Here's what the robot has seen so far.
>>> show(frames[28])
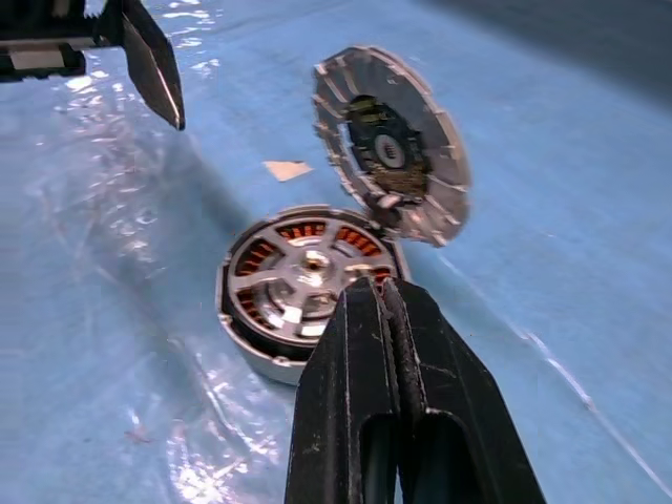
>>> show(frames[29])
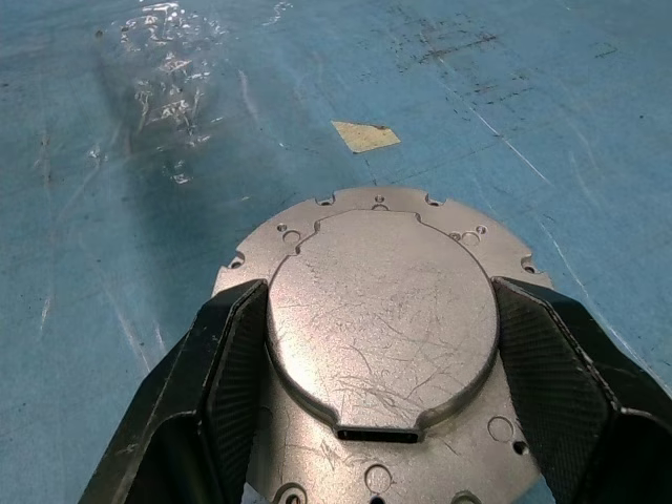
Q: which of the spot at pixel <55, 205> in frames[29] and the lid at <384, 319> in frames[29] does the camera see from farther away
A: spot at pixel <55, 205> in frames[29]
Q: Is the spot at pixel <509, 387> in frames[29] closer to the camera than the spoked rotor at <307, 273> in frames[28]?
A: Yes
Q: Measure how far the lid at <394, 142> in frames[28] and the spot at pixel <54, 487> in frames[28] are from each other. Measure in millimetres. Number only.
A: 202
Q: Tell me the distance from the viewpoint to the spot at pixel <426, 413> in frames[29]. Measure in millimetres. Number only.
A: 79
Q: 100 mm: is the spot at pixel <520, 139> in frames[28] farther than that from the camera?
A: Yes
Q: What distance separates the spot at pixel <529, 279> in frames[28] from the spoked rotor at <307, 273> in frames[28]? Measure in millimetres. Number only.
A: 131
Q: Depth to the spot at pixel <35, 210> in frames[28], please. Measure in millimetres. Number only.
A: 275
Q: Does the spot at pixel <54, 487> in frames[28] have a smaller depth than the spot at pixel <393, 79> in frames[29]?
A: Yes
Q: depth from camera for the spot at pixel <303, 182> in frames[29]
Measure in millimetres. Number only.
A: 190
